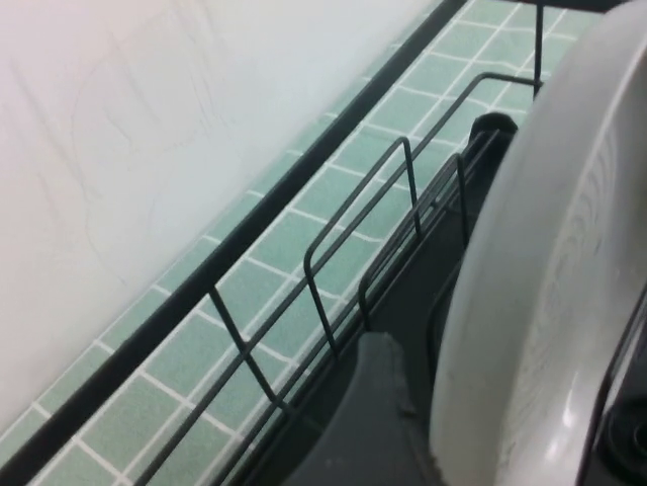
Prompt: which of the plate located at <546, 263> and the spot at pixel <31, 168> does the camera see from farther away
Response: the spot at pixel <31, 168>

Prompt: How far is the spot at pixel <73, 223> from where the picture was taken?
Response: 349 mm

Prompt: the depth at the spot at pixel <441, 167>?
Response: 385 mm

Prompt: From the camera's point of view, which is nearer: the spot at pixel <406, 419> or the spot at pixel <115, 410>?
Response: the spot at pixel <406, 419>

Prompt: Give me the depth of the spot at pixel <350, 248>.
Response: 359 mm

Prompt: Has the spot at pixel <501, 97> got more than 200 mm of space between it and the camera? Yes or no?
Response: yes

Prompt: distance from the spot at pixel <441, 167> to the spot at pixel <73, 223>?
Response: 222 mm

